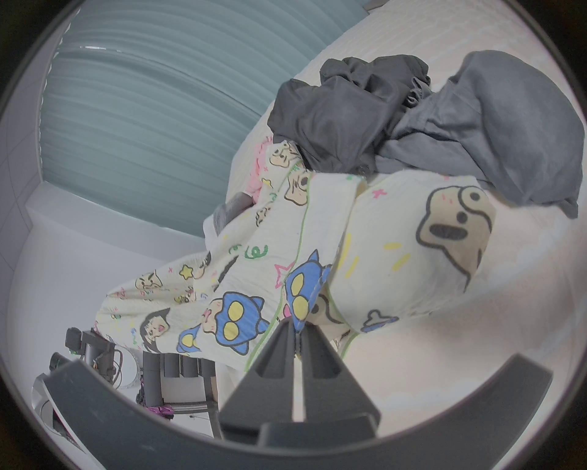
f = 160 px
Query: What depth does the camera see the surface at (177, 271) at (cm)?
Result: It's 20.7 centimetres away.
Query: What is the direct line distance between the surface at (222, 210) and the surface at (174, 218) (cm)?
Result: It's about 188.8 centimetres.
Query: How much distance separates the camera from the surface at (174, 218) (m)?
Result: 1.633 metres.
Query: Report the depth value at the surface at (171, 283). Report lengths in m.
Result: Roughly 0.204 metres.
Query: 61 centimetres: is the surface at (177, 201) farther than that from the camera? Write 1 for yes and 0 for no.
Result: 1
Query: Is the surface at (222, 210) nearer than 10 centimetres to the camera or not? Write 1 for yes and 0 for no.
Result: 0
